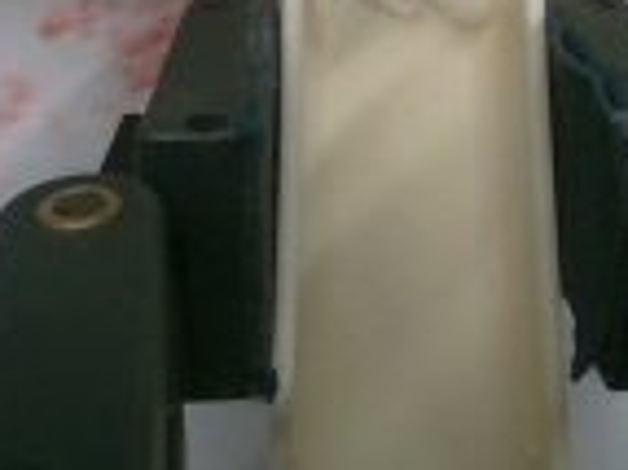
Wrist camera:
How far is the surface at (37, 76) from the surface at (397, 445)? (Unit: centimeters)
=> My estimate is 5.7 centimeters.
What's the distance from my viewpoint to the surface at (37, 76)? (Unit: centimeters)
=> I'd say 10.8 centimeters.
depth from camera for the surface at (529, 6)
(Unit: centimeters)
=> 8.9 centimeters, roughly.
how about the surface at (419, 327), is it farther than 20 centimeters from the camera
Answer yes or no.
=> No
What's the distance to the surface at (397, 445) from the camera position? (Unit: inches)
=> 3.8 inches or so.
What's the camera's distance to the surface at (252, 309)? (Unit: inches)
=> Roughly 2.9 inches from the viewpoint.
